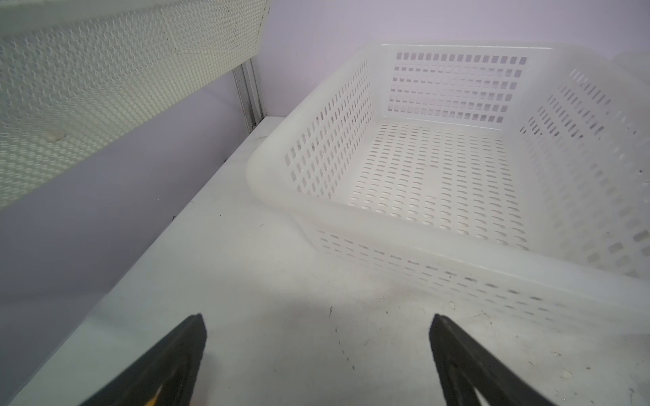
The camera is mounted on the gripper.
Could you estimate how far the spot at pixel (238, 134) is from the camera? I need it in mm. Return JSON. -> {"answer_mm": 434}
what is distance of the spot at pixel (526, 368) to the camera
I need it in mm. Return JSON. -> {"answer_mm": 150}
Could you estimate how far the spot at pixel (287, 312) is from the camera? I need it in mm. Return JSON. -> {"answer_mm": 187}
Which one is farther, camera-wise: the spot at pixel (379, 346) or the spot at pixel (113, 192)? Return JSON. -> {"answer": "spot at pixel (113, 192)"}
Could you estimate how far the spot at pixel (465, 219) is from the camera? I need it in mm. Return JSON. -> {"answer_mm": 230}
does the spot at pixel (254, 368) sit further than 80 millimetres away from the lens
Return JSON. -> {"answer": true}
